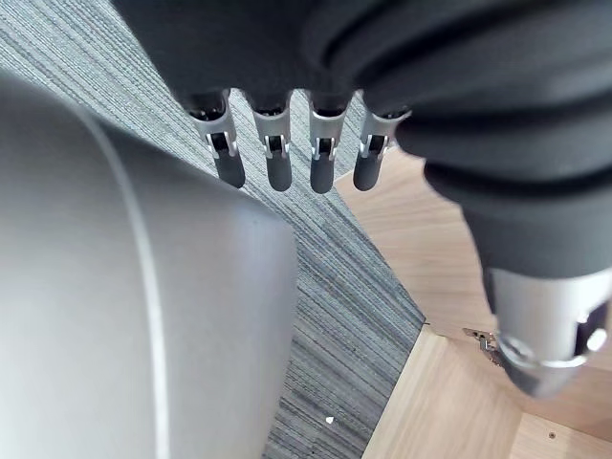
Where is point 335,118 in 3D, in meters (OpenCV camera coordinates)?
(0.010, -0.054, 0.131)

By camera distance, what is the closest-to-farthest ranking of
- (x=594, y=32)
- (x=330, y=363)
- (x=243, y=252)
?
1. (x=594, y=32)
2. (x=243, y=252)
3. (x=330, y=363)

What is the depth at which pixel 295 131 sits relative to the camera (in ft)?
2.034

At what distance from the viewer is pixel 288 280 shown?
8.6 centimetres

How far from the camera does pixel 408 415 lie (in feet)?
1.969

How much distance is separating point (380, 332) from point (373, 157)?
0.593 metres

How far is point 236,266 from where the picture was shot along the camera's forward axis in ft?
0.210

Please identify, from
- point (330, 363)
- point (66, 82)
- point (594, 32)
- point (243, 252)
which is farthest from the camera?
point (330, 363)

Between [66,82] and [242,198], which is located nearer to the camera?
[242,198]

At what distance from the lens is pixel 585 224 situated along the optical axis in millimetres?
41

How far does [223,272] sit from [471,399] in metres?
0.794

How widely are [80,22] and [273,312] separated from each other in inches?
25.52

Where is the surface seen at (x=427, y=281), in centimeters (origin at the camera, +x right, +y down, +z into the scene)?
(22.4, 8.6, 56.8)

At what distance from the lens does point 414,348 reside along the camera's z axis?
687 millimetres

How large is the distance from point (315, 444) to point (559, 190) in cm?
65.4

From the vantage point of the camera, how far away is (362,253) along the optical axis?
66.2cm

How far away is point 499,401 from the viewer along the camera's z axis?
69.4 cm

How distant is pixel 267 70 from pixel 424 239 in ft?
1.586

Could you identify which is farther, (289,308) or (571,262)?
(289,308)

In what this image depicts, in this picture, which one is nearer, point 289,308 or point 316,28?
point 316,28

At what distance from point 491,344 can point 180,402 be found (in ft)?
2.123

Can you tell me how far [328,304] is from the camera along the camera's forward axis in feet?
1.985

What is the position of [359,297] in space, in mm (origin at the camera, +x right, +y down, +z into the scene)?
(101, 134, 643)
